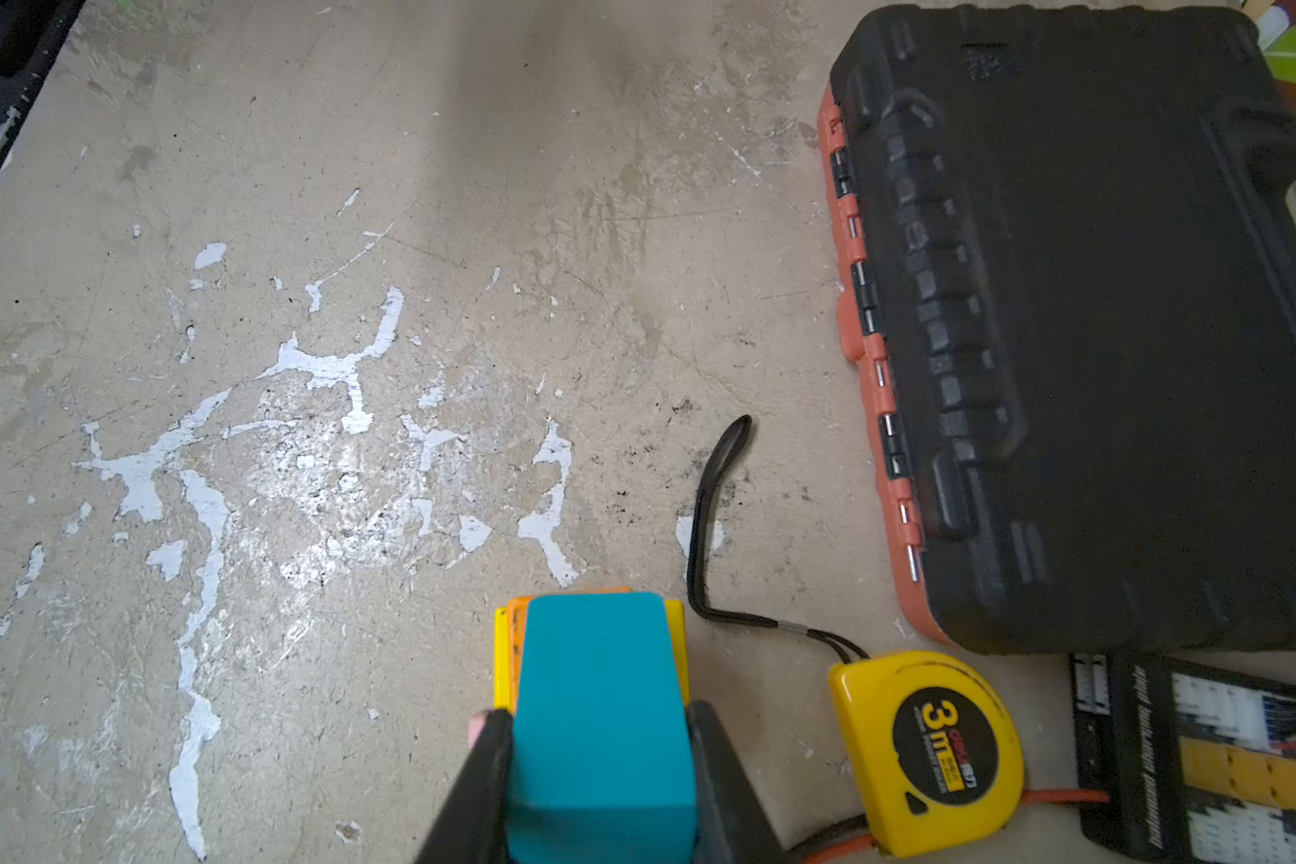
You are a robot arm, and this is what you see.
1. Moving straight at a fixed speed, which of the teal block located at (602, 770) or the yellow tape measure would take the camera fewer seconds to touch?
the teal block
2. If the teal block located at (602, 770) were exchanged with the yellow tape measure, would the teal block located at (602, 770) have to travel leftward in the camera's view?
no
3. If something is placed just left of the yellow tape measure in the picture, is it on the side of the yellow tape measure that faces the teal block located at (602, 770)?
yes
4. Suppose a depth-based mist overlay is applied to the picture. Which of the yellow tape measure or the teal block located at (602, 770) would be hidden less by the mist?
the teal block
